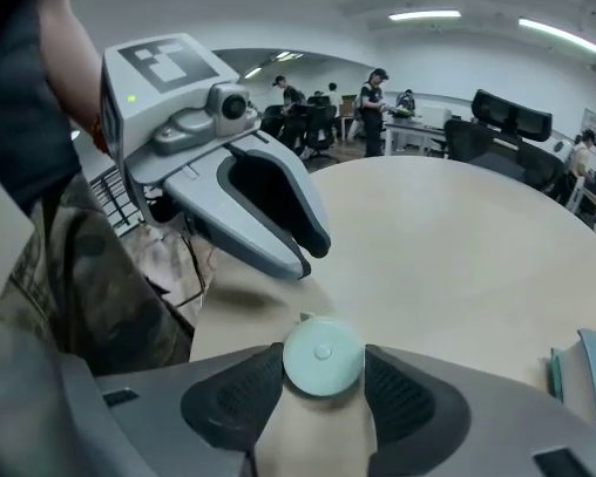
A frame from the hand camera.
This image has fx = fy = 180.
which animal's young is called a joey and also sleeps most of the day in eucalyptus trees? That's the koala.
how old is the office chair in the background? Can't tell its age from the photo.
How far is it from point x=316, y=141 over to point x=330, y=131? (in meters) Roughly 0.272 m.
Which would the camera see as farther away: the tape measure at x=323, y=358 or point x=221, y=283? It would be point x=221, y=283.
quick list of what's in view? two grippers, round pale green object, table, office chairs, people, desks, ceiling lights
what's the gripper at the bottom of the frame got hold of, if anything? It has a round, pale green object between its fingers.
